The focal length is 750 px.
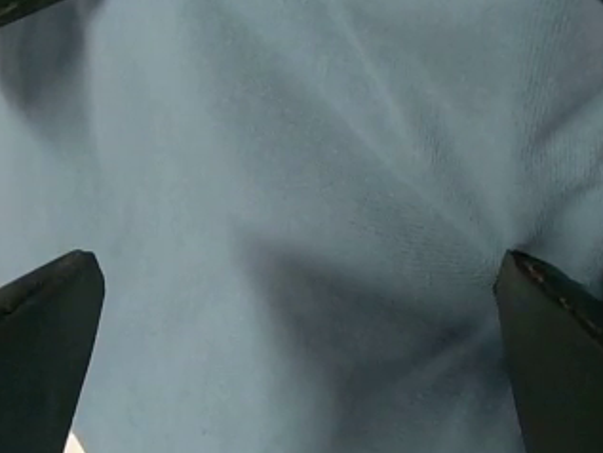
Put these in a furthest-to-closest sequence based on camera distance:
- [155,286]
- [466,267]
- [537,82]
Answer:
1. [155,286]
2. [466,267]
3. [537,82]

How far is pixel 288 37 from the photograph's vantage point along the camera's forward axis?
0.545 feet

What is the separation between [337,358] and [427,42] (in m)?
0.081

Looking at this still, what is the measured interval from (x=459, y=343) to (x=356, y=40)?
0.218ft

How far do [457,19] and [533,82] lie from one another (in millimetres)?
17

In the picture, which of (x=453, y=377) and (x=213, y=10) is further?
(x=213, y=10)

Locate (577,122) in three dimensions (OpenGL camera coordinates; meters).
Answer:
(0.044, 0.017, -0.117)

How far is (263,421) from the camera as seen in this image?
20.4 cm

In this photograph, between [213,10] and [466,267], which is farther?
[213,10]

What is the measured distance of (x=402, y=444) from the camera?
171 millimetres

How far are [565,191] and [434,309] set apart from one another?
0.145ft

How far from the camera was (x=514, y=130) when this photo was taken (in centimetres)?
12.2

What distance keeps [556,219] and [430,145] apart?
0.094 ft

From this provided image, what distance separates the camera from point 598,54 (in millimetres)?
111

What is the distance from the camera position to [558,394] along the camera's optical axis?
0.375 ft

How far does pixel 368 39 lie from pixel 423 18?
0.063 feet

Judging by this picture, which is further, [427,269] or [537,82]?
[427,269]

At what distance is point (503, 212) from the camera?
0.133 m

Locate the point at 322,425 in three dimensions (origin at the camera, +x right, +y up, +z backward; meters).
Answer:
(0.005, -0.049, -0.187)

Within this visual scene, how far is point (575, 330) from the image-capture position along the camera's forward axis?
0.106 metres

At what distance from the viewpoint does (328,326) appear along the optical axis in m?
0.178

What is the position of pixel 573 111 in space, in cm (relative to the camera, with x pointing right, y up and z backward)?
(4.3, 1.8, -11.6)

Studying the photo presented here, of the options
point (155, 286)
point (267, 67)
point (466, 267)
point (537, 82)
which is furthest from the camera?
point (155, 286)
